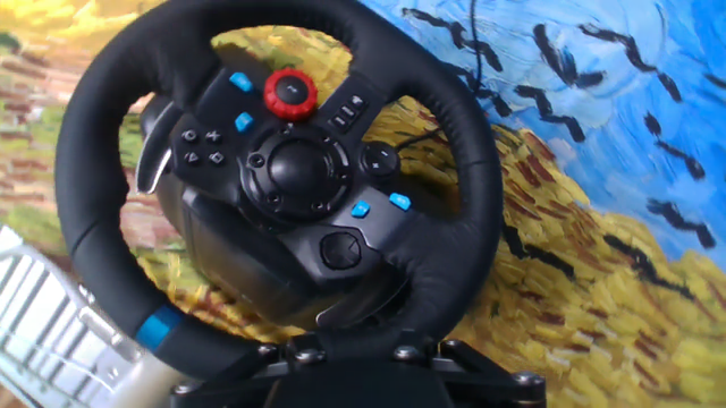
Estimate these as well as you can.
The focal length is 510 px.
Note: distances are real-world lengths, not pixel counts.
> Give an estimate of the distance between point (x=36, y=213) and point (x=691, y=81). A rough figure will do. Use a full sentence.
Measured point to point, point (x=36, y=213) and point (x=691, y=81) are 0.66 meters apart.
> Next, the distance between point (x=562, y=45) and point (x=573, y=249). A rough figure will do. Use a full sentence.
The real-world distance between point (x=562, y=45) and point (x=573, y=249) is approximately 0.18 meters.
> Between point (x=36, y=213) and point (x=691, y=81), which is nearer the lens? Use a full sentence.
Of the two, point (x=691, y=81) and point (x=36, y=213), the one nearest the camera is point (x=691, y=81).
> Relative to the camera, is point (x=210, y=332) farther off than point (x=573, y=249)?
nope
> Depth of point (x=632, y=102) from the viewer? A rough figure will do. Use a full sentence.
The distance between the camera and point (x=632, y=102) comes out to 0.42 meters.
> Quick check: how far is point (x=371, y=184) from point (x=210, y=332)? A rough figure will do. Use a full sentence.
Point (x=371, y=184) and point (x=210, y=332) sit about 0.13 meters from each other.
